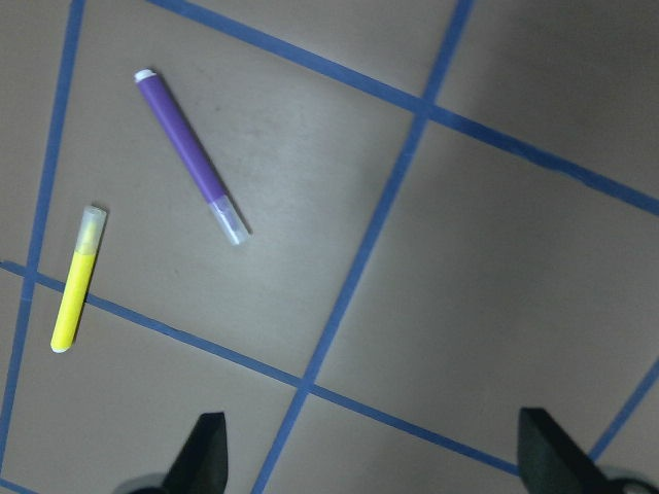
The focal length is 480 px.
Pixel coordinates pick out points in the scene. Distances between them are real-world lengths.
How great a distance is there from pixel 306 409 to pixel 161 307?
0.149 meters

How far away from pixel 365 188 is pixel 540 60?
13.9cm

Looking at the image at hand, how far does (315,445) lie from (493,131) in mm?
297

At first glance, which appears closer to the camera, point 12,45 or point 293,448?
point 12,45

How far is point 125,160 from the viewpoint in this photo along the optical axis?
352mm

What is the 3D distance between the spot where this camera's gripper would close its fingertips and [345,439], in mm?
277

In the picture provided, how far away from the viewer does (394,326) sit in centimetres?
37.6

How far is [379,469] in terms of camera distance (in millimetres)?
423

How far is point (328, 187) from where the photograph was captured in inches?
13.55

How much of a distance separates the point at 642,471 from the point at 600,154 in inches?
10.81

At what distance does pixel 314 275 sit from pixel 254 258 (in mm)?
48

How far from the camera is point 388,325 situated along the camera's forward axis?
0.376 m

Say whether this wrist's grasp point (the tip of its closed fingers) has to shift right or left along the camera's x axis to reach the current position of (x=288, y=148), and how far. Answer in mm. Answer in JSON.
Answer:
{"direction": "left", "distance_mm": 43}

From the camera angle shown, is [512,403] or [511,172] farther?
[512,403]

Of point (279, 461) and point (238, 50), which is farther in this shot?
point (279, 461)

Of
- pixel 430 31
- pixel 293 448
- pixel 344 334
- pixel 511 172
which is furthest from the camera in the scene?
pixel 293 448

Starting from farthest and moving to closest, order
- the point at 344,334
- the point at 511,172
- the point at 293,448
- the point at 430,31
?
1. the point at 293,448
2. the point at 344,334
3. the point at 511,172
4. the point at 430,31

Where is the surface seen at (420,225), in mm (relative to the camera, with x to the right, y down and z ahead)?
(64, -17, 347)

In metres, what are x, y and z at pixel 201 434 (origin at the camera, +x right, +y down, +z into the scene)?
(-0.036, 0.050, 0.129)

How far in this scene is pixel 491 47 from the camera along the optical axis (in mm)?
305

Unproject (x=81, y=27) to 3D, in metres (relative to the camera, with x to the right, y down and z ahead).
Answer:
(-0.171, -0.152, 0.325)

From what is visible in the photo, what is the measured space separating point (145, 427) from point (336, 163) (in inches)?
11.63

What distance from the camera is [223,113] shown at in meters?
0.334

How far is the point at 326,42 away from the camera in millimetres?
313

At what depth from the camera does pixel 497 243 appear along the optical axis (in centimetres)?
34.6

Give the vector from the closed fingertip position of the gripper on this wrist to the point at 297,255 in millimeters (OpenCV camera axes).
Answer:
(-39, -52, 203)

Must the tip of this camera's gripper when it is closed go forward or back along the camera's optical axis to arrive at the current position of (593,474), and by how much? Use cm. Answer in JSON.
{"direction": "back", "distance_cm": 5.0}
